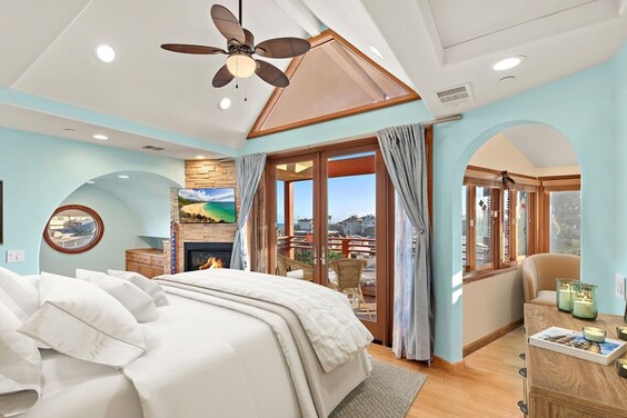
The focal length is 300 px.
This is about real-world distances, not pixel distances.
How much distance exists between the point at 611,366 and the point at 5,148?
484cm

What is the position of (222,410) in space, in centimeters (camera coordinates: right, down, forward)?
(-39, 87, 126)

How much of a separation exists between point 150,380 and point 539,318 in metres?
1.79

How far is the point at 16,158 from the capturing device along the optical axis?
315 centimetres

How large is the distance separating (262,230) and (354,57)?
257cm

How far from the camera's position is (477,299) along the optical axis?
3.43 metres

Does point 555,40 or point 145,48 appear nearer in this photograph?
point 555,40

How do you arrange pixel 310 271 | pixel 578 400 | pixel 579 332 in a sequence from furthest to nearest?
pixel 310 271, pixel 579 332, pixel 578 400

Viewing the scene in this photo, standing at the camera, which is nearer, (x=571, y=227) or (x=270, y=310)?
(x=270, y=310)

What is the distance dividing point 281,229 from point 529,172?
363cm

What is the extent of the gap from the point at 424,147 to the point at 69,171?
13.3ft

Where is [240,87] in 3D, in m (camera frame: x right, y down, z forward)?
(-0.94, -1.56, 3.93)

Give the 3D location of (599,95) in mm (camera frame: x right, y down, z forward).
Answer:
(1883, -747, 2127)

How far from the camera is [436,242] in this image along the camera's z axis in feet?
9.96

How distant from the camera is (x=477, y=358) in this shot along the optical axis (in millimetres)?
3118

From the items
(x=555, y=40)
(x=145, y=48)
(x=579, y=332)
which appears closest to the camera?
(x=579, y=332)

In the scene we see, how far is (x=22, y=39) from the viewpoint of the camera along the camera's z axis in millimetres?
2297

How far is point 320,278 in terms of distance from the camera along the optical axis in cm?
389

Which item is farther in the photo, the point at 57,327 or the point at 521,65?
the point at 521,65

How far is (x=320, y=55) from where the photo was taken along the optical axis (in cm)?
384

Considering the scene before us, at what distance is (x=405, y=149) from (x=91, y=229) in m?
6.09

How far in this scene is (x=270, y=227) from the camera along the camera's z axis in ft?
14.9

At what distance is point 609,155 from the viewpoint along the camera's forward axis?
80.1 inches
